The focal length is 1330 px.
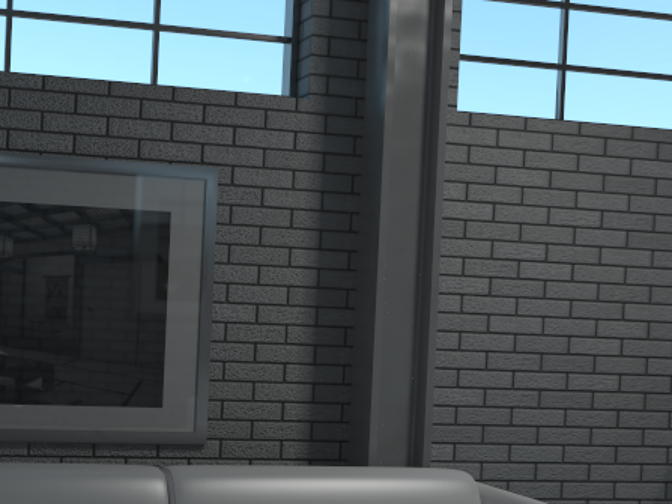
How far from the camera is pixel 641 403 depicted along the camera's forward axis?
18.0 feet

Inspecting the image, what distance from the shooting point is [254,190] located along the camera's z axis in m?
4.93

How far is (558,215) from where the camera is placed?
17.6 feet

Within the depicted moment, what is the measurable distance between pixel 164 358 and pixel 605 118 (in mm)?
2154

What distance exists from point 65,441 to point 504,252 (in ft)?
6.09

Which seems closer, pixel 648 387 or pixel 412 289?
pixel 412 289

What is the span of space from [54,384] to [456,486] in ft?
4.73

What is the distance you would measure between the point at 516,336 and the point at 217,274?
124 centimetres

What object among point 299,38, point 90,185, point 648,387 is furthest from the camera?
point 648,387

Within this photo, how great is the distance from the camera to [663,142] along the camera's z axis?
5.55 metres

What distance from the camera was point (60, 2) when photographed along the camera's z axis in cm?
489

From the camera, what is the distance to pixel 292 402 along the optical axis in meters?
4.97

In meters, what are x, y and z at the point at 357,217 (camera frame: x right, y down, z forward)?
(0.08, -0.13, 5.08)

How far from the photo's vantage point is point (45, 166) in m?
4.65

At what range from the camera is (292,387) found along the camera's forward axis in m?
4.97

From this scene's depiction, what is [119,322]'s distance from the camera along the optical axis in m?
4.73

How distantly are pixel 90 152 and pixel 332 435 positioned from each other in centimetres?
139

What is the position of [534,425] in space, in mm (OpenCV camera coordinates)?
(776, 683, 5318)

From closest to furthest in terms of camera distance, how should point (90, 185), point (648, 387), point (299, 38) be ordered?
point (90, 185) < point (299, 38) < point (648, 387)

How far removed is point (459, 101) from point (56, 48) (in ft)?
5.33

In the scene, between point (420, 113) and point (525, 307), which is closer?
point (420, 113)

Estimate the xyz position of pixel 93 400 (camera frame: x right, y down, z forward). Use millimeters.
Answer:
(-863, 530, 4685)

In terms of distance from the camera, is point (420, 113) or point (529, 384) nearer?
point (420, 113)
